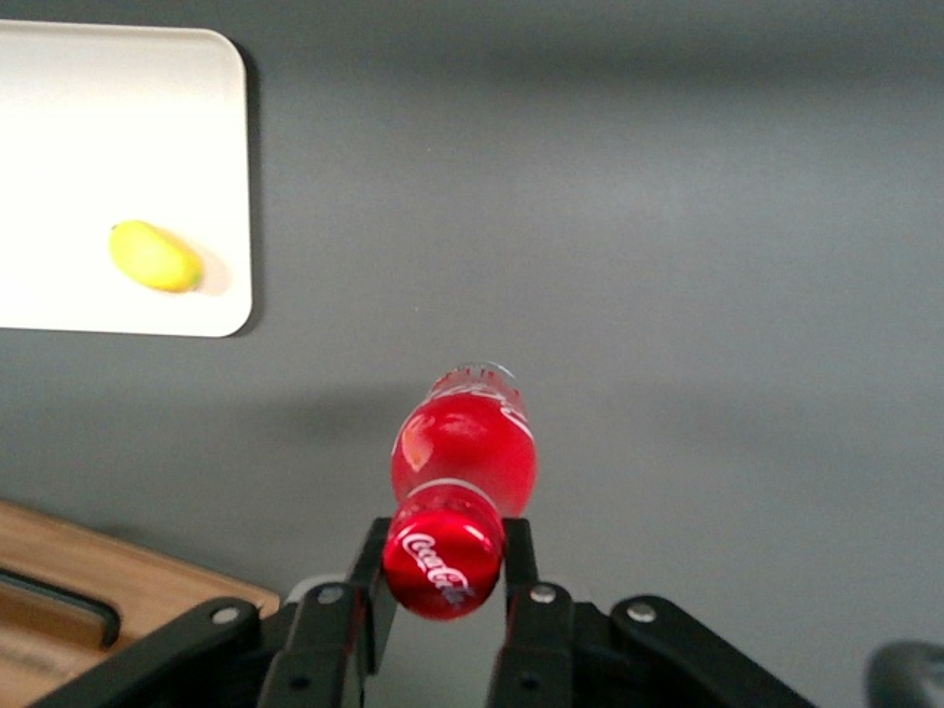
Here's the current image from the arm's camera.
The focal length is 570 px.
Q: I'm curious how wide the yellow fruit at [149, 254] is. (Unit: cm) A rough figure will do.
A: 5
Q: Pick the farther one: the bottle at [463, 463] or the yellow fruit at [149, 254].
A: yellow fruit
